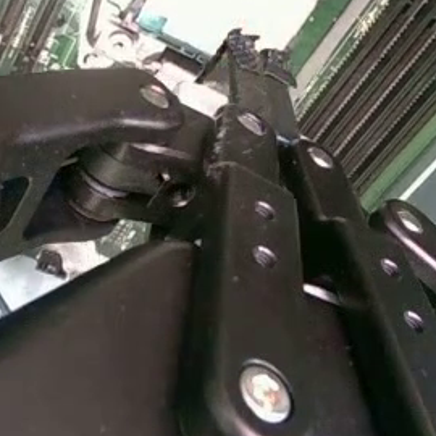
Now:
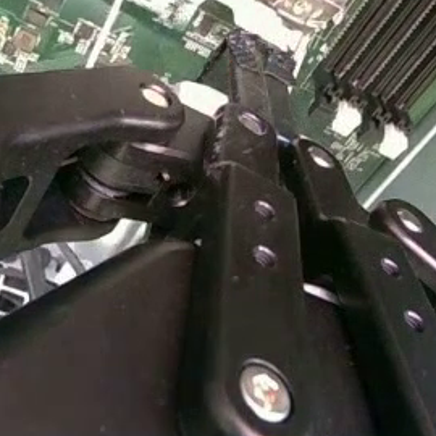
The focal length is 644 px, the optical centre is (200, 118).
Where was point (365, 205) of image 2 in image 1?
hidden
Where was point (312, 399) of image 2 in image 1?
on the gripper
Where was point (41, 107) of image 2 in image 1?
on the gripper
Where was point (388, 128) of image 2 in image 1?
hidden
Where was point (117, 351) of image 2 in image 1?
on the gripper
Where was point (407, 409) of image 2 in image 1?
on the gripper
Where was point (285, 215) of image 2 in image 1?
on the gripper
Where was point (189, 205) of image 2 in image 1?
on the gripper
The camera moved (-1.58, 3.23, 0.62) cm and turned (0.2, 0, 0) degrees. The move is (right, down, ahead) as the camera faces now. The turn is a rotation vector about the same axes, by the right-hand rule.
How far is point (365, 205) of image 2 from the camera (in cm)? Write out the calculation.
Match in image 1: hidden, so can't triangulate
Depth by eye ~ 25.0 cm
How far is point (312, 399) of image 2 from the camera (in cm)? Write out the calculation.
Match in image 1: it moves with the camera, so can't triangulate
Depth by eye ~ 6.5 cm
